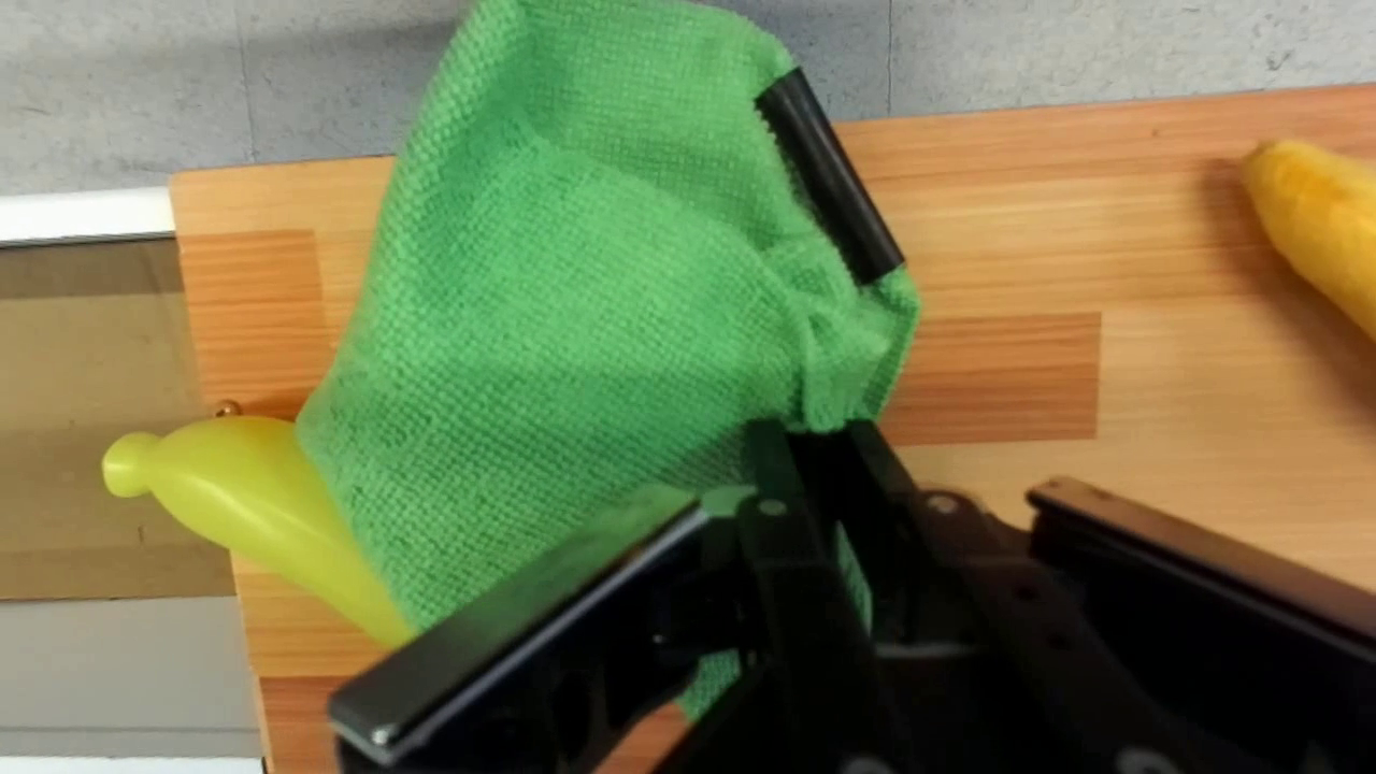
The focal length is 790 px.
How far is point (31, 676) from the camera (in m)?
0.28
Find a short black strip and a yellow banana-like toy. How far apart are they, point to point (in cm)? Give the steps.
Short black strip: pixel (832, 176), depth ~ 16.7 cm
Yellow banana-like toy: pixel (257, 483), depth ~ 18.7 cm
Offset in the image plane ~ 14.9 cm
Depth offset = 18.7 - 16.7 = 2.0 cm
Distance = sqrt(offset in the image plane**2 + depth offset**2) = sqrt(14.9**2 + 2.0**2) = 15.0 cm
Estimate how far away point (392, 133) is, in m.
0.77
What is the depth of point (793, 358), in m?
0.17
